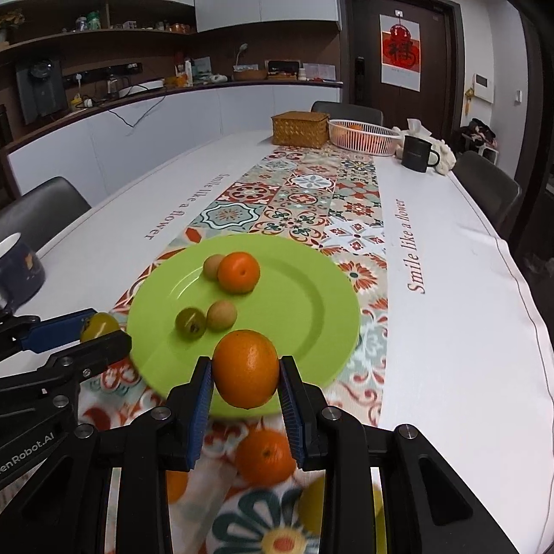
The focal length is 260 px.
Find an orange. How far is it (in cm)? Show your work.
Position in the image: (244, 356)
Edge pixels: (212, 369), (278, 369)
Size in the image = 278 - 212 = 66 px
Real size ~ 2.9 cm
Distance from the camera = focal length * real size / size in the image = 260 * 2.9 / 66 = 11.4 cm
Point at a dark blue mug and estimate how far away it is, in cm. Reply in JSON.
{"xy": [27, 274], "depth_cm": 28.5}
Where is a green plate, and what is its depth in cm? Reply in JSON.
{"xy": [304, 304], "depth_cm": 25.3}
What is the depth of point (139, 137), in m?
1.09
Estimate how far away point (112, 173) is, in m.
1.03
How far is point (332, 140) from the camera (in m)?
0.74
